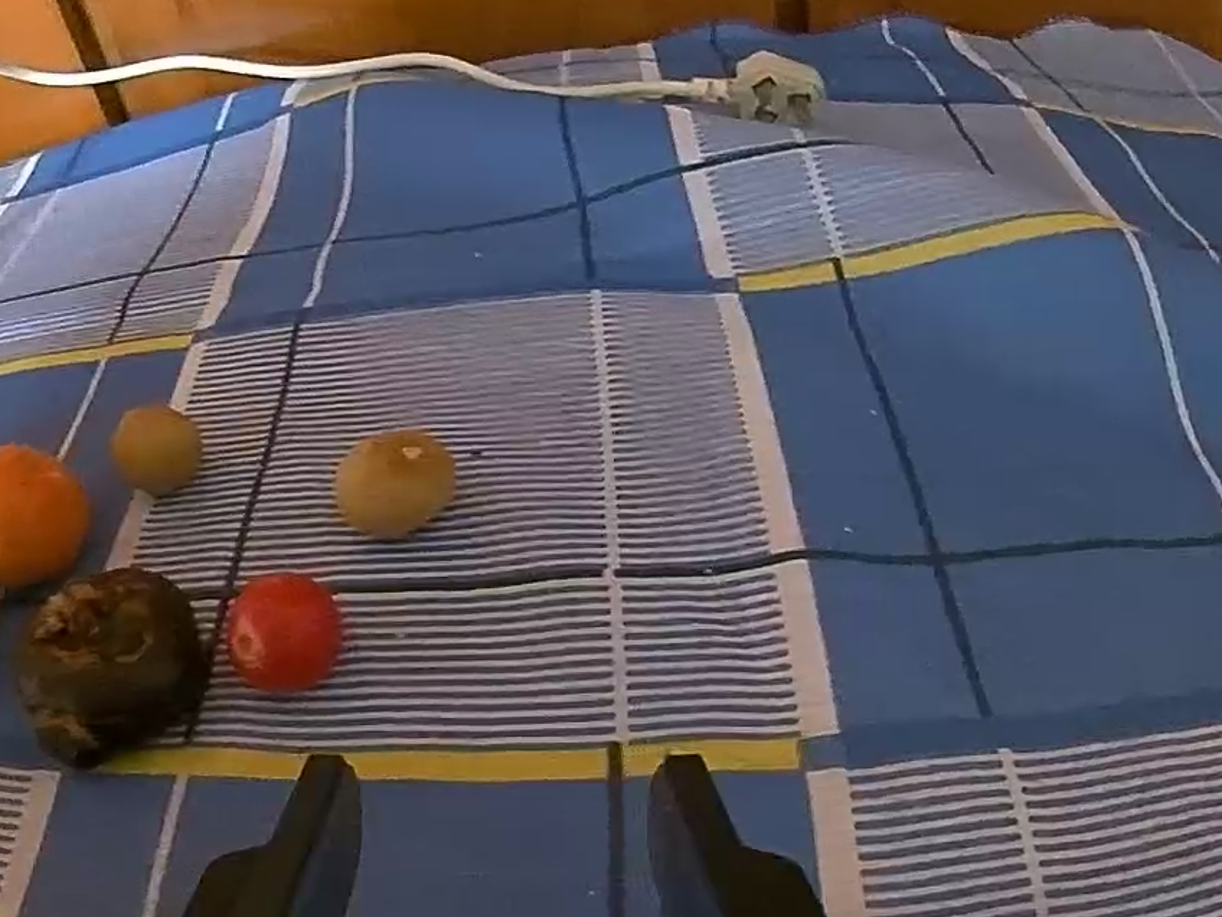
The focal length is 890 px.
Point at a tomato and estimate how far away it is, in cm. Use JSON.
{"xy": [286, 632], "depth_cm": 18.0}
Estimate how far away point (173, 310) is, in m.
0.300
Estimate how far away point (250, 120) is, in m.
0.378
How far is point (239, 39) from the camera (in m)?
0.415
